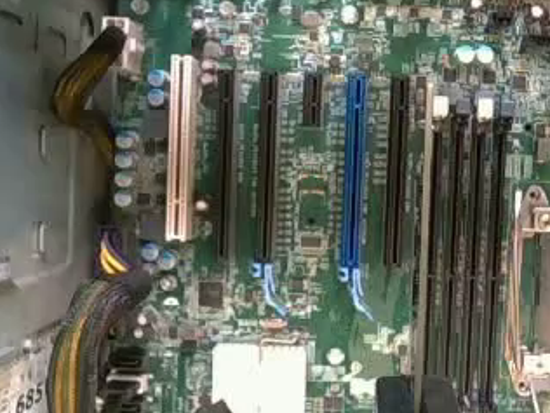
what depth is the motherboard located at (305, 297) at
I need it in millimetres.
about 333 millimetres

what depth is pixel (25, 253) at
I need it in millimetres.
about 273 millimetres

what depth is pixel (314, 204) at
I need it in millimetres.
about 330 millimetres

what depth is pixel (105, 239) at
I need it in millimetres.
about 312 millimetres

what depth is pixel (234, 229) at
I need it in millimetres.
about 329 millimetres

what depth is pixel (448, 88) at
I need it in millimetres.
about 320 millimetres

